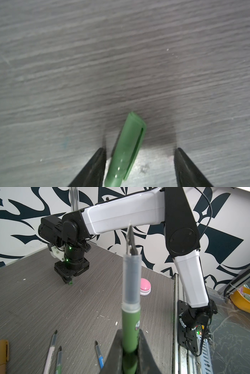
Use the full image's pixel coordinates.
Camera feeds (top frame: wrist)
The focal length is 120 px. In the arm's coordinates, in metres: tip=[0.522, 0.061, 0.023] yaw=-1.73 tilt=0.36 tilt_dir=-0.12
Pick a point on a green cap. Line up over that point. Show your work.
Green cap: at (125, 153)
Going straight down, the gripper lands at: (139, 152)
Offset right in the picture ≈ -0.010 m
Offset up in the picture ≈ 0.004 m
Picture right, in the arm's axes = (cos(yaw), sin(yaw)) = (cos(-1.73), sin(-1.73)) = (-0.159, -0.987)
Picture up, in the arm's axes = (-sin(yaw), cos(yaw)) = (0.987, -0.159)
Move = offset right · picture right + offset up · picture up = -0.010 · (-0.159, -0.987) + 0.004 · (0.987, -0.159) = (0.006, 0.009) m
New position = tip + move = (0.522, 0.061) + (0.006, 0.009) = (0.528, 0.070) m
Length of the move = √(0.006² + 0.009²) = 0.011 m
Lined up before moving (within 0.02 m)? 0.011 < 0.02, so yes
